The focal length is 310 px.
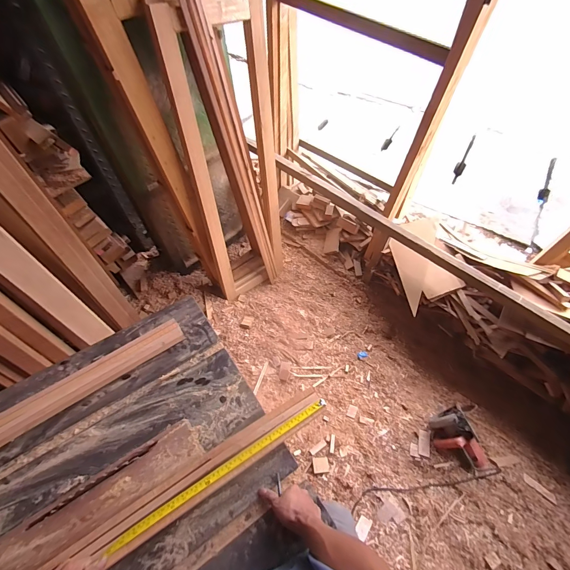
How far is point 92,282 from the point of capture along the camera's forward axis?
1.397 metres

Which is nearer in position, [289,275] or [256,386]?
[256,386]

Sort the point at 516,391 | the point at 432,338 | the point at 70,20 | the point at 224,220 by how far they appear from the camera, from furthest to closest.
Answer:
1. the point at 224,220
2. the point at 432,338
3. the point at 516,391
4. the point at 70,20

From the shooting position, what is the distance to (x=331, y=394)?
4.866ft

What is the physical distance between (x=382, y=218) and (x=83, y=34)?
4.427ft

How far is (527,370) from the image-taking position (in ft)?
4.492

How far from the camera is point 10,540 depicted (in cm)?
62.3

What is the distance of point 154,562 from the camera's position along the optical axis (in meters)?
0.601

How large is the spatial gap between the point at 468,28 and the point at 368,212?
0.801 m

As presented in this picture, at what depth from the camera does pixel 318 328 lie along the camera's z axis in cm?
169.9

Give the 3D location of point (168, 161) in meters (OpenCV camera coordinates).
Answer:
(-0.469, -0.496, 1.258)

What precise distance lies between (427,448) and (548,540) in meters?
0.469

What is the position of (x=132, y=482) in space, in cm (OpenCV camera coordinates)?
(-33.1, 42.9, 67.8)

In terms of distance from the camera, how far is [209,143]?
5.054 feet

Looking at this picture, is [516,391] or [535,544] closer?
[535,544]

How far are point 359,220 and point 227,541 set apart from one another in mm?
1720

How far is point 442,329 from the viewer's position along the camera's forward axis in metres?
1.629

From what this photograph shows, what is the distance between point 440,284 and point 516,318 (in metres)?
0.323

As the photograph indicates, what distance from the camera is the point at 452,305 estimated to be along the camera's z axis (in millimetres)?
1486

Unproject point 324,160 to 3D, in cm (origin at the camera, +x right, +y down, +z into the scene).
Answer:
(25.5, -79.8, 201.0)

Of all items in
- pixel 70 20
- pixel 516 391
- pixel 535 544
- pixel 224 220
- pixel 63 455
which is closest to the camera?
pixel 63 455

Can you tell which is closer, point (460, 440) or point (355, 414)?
point (460, 440)

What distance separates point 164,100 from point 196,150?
0.262 metres
